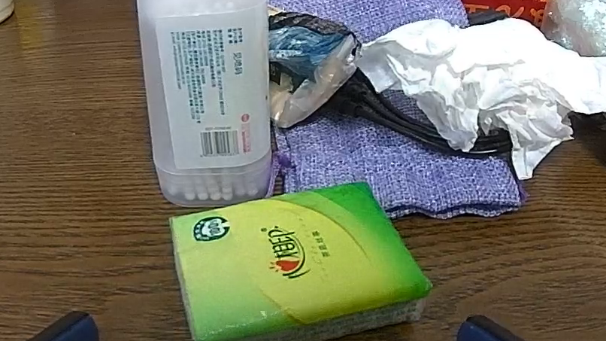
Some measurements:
- the green pack how wide
(Unit: mm) Leave out the unit.
= 62
- The green pack is how far from the camera (mm)? Leave out the unit.
= 147
- Quick check: how far is the lilac cloth at column 330, row 149 from the green pack at column 272, row 275 (mm)? Leave out the unit.
= 78
- Depth to the lilac cloth, please. (Unit: mm) Leave out the unit.
= 213
